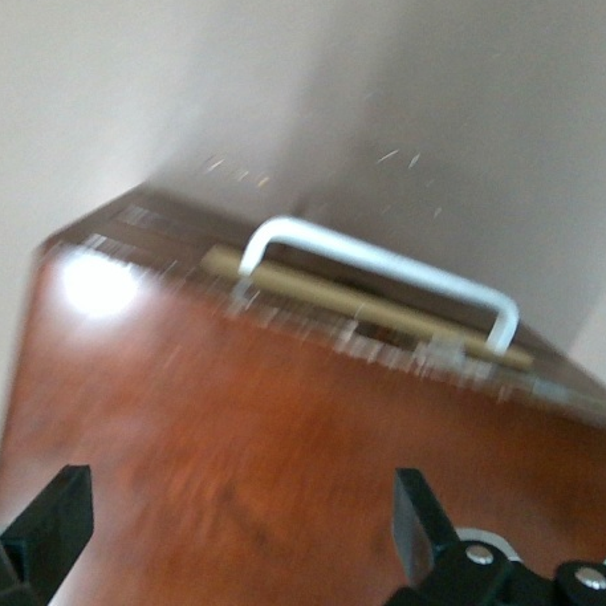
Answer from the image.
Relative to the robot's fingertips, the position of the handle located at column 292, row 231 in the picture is higher.
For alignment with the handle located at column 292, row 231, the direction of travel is right.
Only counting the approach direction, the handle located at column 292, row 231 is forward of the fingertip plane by 0.136 m.
